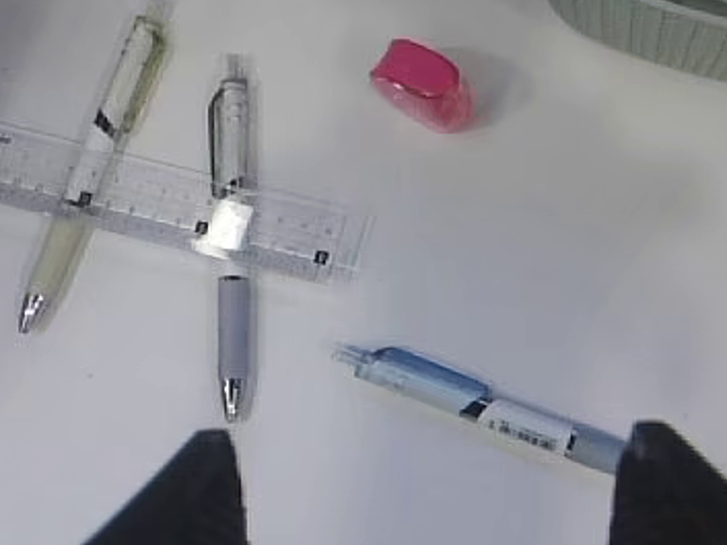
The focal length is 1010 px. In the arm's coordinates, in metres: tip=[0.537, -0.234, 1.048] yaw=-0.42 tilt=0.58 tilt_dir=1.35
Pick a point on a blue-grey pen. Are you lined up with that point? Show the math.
Blue-grey pen: pixel (396, 369)
Where the gripper would land: (500, 409)
Gap right in the picture: about -0.038 m
Gap up in the picture: about 0.015 m
Picture right, in the arm's axes = (cos(yaw), sin(yaw)) = (cos(-0.42), sin(-0.42)) = (0.913, -0.408)
Picture up, in the arm's axes = (-sin(yaw), cos(yaw)) = (0.408, 0.913)
Move = gap right * picture right + gap up * picture up = -0.038 * (0.913, -0.408) + 0.015 * (0.408, 0.913) = (-0.029, 0.029) m
Target = tip + move = (0.537, -0.234) + (-0.029, 0.029) = (0.508, -0.205) m
Distance to move = sqrt((-0.029)^2 + 0.029^2) = 0.041 m
Lined up (within 0.02 m)? 0.041 >= 0.02, so no
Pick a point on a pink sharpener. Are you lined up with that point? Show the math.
Pink sharpener: pixel (414, 77)
Where the gripper would land: (500, 409)
Gap right in the picture: about -0.029 m
Gap up in the picture: about 0.123 m
Picture right, in the arm's axes = (cos(yaw), sin(yaw)) = (cos(-0.42), sin(-0.42)) = (0.913, -0.408)
Picture up, in the arm's axes = (-sin(yaw), cos(yaw)) = (0.408, 0.913)
Move = gap right * picture right + gap up * picture up = -0.029 * (0.913, -0.408) + 0.123 * (0.408, 0.913) = (0.024, 0.124) m
Target = tip + move = (0.537, -0.234) + (0.024, 0.124) = (0.561, -0.110) m
Distance to move = sqrt(0.024^2 + 0.124^2) = 0.126 m
Lined up (within 0.02 m)? 0.126 >= 0.02, so no
